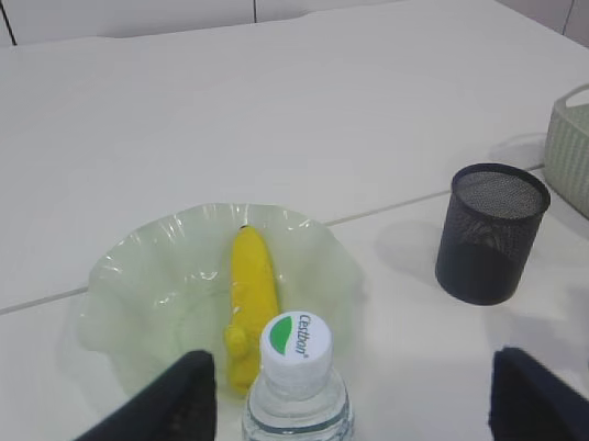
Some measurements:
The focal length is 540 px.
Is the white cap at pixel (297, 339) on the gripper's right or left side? left
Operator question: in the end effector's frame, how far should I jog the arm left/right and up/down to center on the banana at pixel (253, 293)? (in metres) 0.079m to the left; 0.124m down
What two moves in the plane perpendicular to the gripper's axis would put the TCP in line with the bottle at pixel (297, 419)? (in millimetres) 25mm to the left; 96mm down
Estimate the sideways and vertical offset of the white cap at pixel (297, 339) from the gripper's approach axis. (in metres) 0.024m to the left; 0.052m down
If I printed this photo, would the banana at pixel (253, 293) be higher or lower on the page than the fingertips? higher
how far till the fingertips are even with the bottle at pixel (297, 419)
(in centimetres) around 10.7cm
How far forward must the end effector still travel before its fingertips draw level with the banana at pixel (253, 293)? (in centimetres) around 29.7cm
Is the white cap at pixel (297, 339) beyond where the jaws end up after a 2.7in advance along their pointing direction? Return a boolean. true
